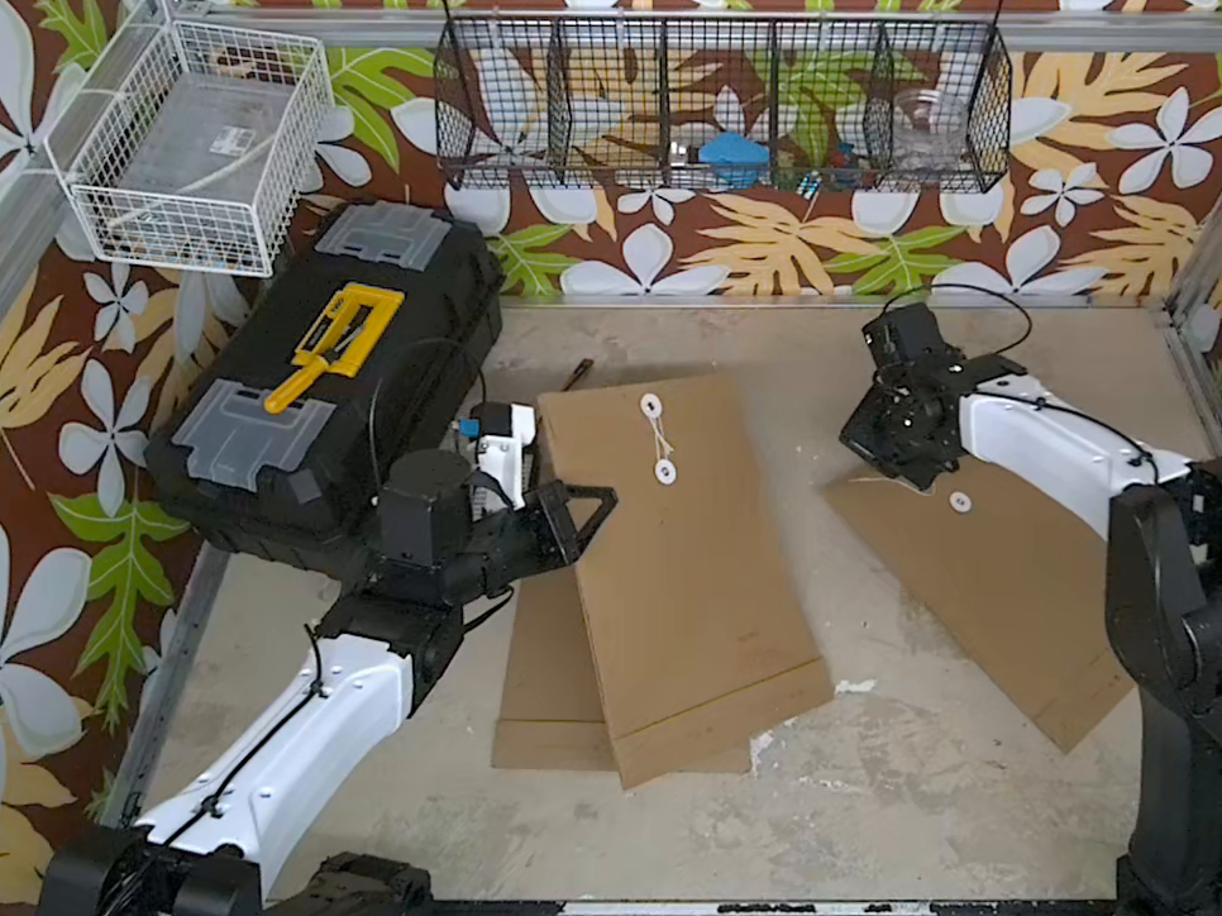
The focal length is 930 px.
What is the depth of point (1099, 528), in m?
0.593
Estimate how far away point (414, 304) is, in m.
1.001
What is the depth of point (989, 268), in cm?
123.7
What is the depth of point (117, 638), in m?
0.888
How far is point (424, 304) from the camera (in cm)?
100.5
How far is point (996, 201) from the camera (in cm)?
115.2
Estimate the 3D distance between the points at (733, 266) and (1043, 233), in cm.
39.9
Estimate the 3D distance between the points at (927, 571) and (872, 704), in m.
0.162
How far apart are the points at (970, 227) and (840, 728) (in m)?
0.647
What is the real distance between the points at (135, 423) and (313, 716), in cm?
53.7
